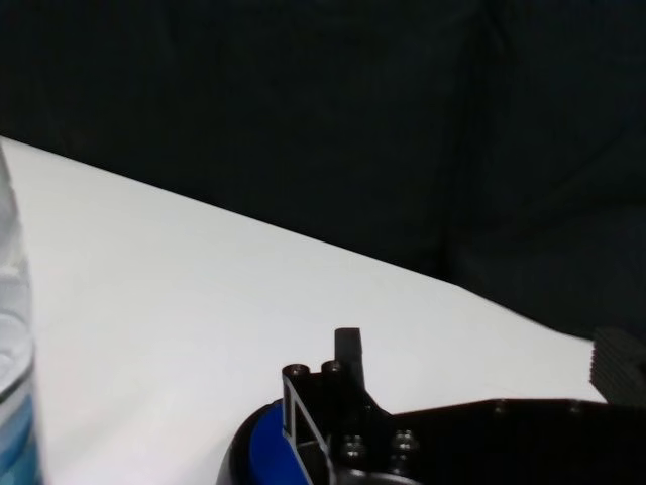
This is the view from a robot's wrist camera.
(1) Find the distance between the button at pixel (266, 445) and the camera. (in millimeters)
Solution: The camera is 232 millimeters from the button at pixel (266, 445).
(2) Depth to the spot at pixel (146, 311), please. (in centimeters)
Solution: It's 37.2 centimeters away.
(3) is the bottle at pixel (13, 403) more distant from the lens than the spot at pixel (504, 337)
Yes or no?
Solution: No.
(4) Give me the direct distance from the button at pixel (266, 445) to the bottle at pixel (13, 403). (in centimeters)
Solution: 13.4 centimeters or so.
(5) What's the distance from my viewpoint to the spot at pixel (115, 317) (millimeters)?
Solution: It's about 362 millimeters away.
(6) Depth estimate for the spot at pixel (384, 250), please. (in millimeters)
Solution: About 487 millimeters from the camera.
